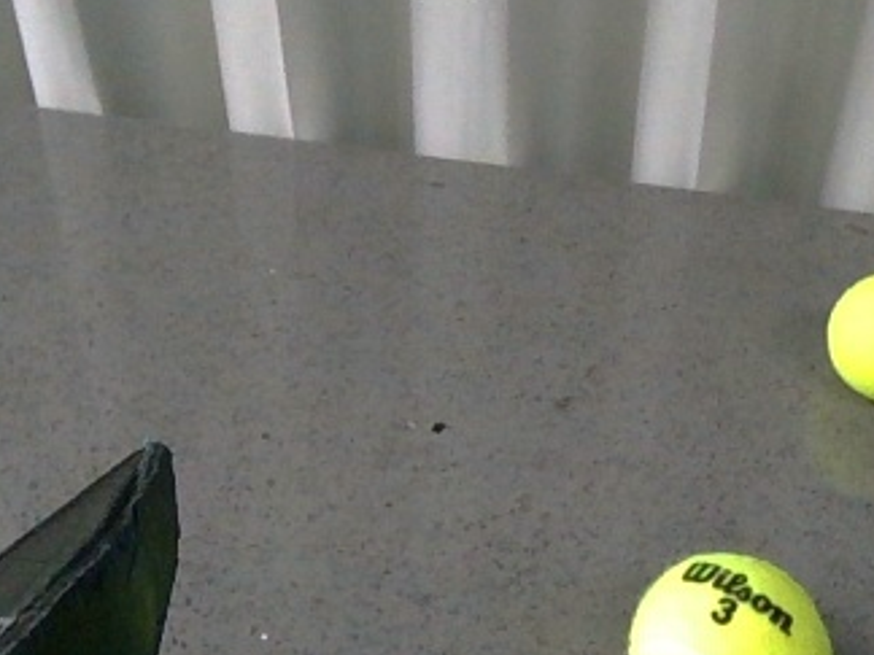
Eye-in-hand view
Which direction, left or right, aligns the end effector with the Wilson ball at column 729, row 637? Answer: right
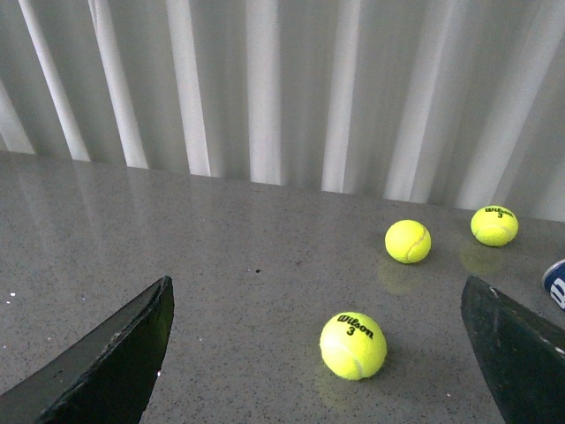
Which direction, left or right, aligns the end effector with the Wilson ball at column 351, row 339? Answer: right
